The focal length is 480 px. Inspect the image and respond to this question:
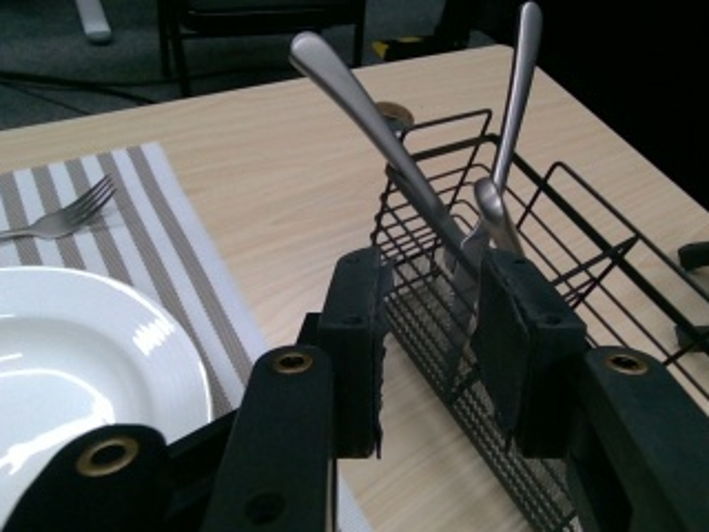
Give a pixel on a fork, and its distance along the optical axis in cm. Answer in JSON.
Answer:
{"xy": [43, 229], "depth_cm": 35.0}

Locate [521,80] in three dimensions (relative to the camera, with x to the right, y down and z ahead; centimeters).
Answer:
(9.2, -10.2, 25.7)

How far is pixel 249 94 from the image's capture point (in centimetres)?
47.7

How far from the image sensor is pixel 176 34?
1.03 meters

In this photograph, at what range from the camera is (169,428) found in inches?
10.09

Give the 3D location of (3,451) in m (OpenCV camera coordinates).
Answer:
(-0.181, 0.096, 0.263)

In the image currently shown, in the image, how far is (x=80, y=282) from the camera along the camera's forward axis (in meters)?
0.29

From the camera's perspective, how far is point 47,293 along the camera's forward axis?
0.29m

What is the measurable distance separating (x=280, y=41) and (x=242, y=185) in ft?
4.76

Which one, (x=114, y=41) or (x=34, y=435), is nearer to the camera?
(x=34, y=435)

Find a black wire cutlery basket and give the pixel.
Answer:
(590, 253)

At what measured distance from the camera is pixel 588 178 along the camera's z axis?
1.549ft

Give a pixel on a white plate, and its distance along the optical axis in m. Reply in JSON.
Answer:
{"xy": [36, 357], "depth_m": 0.287}

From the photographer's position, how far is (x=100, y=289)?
29.2cm

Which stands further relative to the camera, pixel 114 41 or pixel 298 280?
pixel 114 41

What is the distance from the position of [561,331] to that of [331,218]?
1.080 ft

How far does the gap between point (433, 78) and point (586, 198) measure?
0.22 m

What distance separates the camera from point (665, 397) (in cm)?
6.0

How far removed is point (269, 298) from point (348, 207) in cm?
11.0

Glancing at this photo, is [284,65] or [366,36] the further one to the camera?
[366,36]
